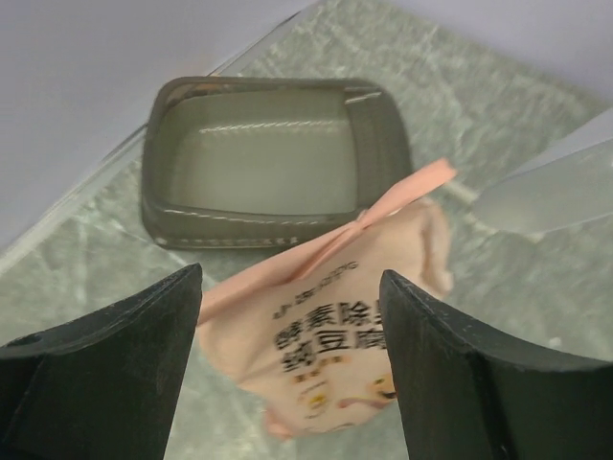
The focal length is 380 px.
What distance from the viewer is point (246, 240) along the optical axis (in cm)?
45.6

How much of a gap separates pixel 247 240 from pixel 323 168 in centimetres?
18.6

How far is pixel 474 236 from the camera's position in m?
0.517

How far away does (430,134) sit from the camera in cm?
59.7

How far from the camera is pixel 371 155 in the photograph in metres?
0.493

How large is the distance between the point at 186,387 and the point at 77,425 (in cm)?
41.6

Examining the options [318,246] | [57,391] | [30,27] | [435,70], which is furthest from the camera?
[435,70]

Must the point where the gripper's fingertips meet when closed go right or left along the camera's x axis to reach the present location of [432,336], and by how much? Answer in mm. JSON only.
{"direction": "right", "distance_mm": 36}

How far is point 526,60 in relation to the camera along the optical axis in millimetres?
685

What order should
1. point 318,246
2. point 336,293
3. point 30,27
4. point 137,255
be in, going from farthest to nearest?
point 137,255, point 30,27, point 336,293, point 318,246

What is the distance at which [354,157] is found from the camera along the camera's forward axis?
49.8 centimetres

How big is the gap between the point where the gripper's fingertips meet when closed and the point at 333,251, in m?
0.070

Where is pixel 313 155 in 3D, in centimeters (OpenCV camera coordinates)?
(1.3, -11.9, 58.3)

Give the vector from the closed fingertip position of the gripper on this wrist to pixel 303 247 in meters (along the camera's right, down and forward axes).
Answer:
(0.005, -0.009, 0.061)

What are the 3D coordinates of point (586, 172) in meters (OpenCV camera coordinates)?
(0.144, -0.031, 0.190)

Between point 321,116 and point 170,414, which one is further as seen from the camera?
point 321,116

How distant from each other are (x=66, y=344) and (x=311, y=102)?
1.794 ft

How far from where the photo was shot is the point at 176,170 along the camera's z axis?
0.569 meters

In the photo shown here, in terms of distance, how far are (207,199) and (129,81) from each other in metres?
0.216

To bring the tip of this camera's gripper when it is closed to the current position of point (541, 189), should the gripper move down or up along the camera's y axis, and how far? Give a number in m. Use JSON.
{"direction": "up", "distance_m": 0.041}

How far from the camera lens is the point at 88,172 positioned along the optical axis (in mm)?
590

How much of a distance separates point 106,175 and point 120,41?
0.650 feet

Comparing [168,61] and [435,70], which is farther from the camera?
[435,70]

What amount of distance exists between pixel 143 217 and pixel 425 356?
0.444 metres

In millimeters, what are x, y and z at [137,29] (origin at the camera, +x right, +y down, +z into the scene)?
(-236, -285, 521)

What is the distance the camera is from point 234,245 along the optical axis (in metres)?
0.461
